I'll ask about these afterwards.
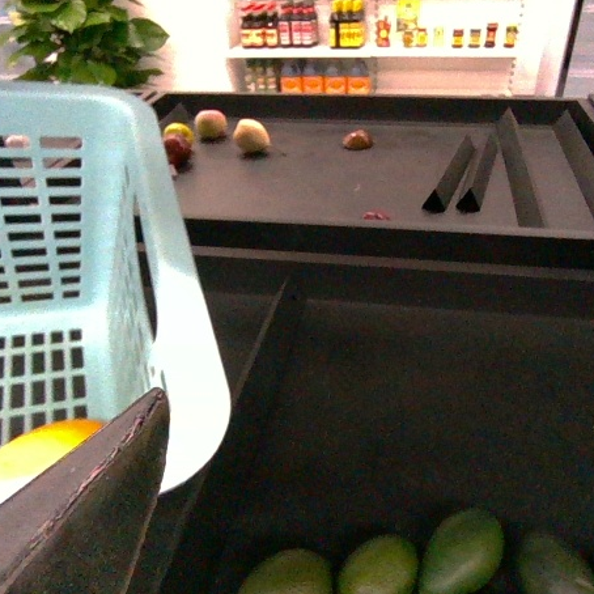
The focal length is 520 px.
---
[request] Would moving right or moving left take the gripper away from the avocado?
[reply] left
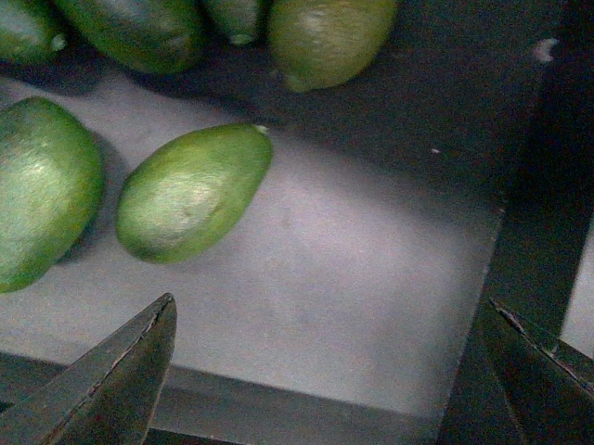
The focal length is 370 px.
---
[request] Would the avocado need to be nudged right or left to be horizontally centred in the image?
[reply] right
